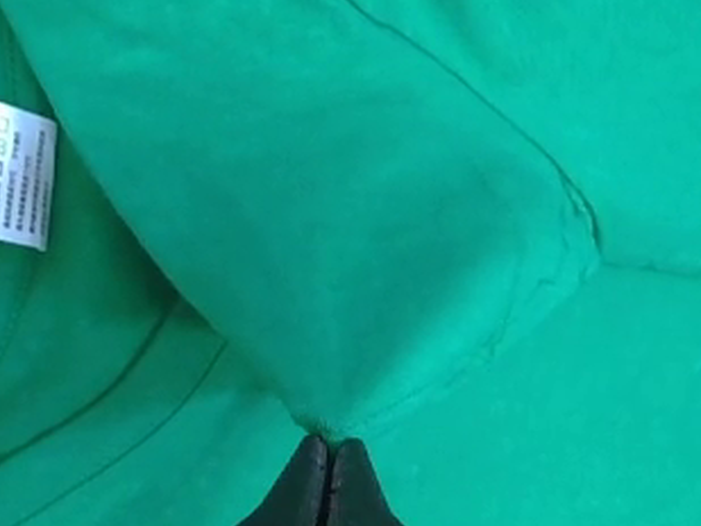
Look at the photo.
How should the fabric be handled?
Pinch it firmly but move it slowly, so it doesn't slip or bunch up.
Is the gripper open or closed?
Closed, or very nearly so.
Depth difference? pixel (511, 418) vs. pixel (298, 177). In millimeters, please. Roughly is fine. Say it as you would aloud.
eighty-one millimetres
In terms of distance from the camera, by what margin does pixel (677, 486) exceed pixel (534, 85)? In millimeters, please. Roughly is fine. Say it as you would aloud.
sixty-seven millimetres
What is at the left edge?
It is a white label with small dark printing on it.
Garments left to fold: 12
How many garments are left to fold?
There are 12 garments left to fold.
